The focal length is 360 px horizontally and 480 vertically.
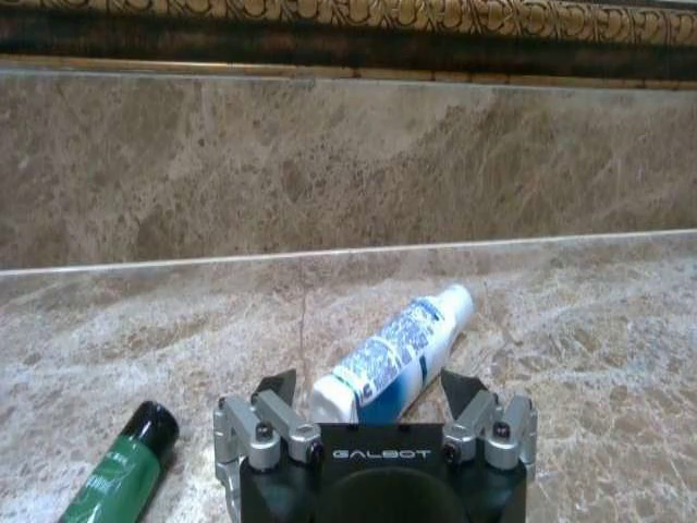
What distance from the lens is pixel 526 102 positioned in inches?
13.39

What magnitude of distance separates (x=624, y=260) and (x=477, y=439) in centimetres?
35.1

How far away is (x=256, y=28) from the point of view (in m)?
0.270

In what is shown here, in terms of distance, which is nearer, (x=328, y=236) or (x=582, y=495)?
(x=582, y=495)

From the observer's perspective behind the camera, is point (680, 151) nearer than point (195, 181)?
No

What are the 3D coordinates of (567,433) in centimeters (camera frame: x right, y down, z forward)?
(13.3, 7.5, 21.7)

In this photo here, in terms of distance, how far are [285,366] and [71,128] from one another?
221mm

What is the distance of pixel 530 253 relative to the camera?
14.83 inches

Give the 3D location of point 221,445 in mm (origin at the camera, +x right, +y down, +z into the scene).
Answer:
(-57, 57, 154)

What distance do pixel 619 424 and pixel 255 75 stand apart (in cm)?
31.9

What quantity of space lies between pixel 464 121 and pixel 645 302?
207 millimetres

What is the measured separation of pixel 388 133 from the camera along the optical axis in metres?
0.324

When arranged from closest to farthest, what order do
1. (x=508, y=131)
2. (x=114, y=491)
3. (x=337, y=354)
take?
(x=114, y=491) < (x=337, y=354) < (x=508, y=131)

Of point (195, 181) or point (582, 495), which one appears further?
point (195, 181)

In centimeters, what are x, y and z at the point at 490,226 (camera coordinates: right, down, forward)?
(14.9, -3.5, 38.0)

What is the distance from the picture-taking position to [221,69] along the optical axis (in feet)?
0.924

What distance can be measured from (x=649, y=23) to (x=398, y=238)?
269 mm

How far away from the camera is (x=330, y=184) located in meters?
0.330

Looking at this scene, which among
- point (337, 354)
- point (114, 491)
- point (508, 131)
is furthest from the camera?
point (508, 131)

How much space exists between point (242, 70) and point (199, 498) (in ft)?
0.763

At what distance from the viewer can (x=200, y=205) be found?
0.315 meters

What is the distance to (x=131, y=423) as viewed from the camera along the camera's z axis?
0.580ft

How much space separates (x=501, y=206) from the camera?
0.374 meters
